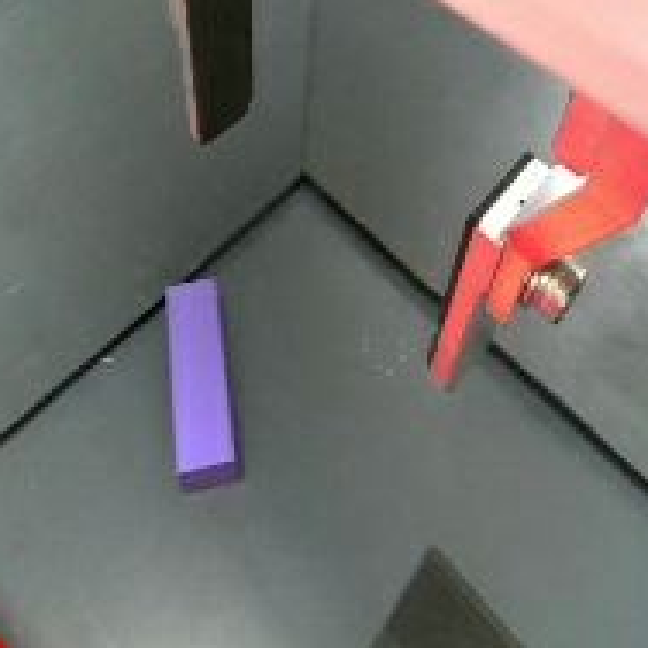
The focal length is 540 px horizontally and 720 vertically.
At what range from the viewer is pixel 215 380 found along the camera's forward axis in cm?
31.0

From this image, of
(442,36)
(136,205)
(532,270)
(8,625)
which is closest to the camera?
(532,270)

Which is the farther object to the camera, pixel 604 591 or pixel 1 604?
pixel 604 591

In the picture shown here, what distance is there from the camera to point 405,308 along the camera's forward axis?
0.37 m

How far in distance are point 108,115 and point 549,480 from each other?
0.31m

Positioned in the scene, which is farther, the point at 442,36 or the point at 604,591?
the point at 442,36

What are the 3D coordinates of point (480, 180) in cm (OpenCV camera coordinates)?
(10.0, -6.9, 35.3)

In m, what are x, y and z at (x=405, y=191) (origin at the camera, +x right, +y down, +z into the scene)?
(0.055, -0.068, 0.376)

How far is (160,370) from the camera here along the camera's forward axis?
335mm

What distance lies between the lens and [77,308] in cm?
32.1

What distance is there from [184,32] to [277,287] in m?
0.24

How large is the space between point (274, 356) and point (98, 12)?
19.3cm

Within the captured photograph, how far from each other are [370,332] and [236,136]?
14.1cm

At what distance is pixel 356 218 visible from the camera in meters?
0.39

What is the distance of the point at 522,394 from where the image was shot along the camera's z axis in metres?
0.34

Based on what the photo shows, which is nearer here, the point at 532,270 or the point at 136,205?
the point at 532,270

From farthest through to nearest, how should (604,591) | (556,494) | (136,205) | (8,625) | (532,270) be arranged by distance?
(136,205) > (556,494) > (604,591) > (8,625) > (532,270)

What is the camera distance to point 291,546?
28.9cm

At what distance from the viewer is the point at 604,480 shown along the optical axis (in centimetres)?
31.8

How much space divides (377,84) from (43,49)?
21.8 cm

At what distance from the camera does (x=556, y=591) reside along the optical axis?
287mm

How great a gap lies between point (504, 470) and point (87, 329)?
0.845ft

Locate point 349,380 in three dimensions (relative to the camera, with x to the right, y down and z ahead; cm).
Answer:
(1.6, 2.7, 34.0)
